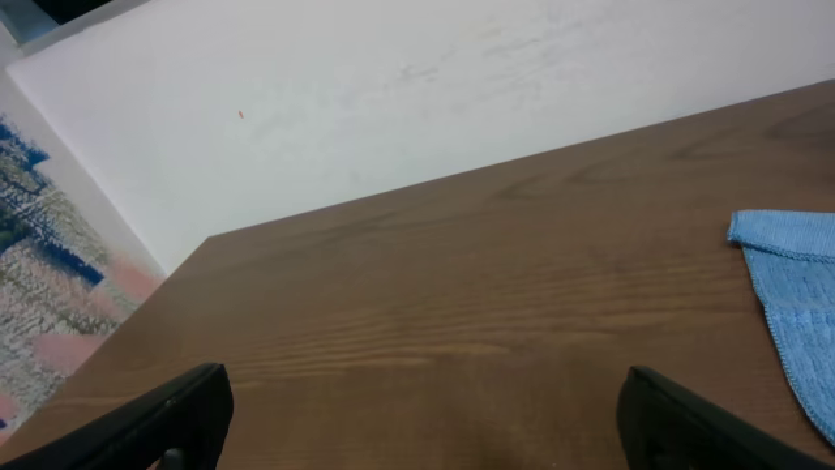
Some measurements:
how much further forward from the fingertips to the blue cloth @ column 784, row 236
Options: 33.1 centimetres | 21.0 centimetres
21.0 centimetres
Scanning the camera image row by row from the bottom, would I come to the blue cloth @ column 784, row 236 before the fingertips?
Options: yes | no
no
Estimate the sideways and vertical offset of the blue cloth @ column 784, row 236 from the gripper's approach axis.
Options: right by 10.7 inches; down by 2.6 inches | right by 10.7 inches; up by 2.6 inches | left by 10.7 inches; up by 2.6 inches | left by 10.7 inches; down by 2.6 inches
right by 10.7 inches; down by 2.6 inches
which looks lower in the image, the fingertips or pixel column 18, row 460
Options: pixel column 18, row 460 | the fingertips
pixel column 18, row 460
